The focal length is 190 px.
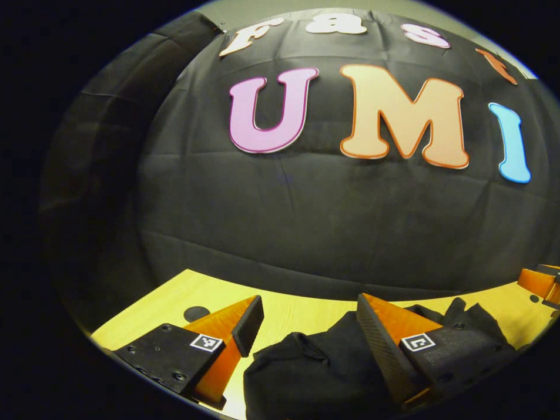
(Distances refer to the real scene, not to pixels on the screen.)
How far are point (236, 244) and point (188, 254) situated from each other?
0.234m

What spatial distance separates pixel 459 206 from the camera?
0.925 feet

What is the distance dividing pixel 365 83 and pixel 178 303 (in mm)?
668

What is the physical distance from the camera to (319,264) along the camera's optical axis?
1.433ft

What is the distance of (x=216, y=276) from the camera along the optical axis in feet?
1.885

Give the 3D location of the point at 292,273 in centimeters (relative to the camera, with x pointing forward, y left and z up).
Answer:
(46.9, -2.8, -19.2)

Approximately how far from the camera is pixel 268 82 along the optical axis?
42.3cm

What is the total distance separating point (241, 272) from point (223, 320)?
1.519 feet

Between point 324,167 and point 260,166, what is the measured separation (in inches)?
6.37

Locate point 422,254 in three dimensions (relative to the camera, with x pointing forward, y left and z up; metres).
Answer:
(0.335, -0.334, -0.122)

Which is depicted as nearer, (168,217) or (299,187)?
(299,187)

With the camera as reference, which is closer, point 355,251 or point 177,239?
point 355,251

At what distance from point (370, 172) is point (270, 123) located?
28.8 centimetres

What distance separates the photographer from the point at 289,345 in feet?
0.649

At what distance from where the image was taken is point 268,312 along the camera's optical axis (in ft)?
0.929

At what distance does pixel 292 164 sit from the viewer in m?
0.420

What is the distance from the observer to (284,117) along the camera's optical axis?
41.5 cm

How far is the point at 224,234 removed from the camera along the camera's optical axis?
528 millimetres

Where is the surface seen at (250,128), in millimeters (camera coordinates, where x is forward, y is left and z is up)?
(462, 90, 249)

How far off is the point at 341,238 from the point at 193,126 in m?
0.633

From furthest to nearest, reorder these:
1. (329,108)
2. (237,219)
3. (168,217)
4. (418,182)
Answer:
1. (168,217)
2. (237,219)
3. (329,108)
4. (418,182)

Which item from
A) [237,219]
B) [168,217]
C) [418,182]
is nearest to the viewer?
[418,182]
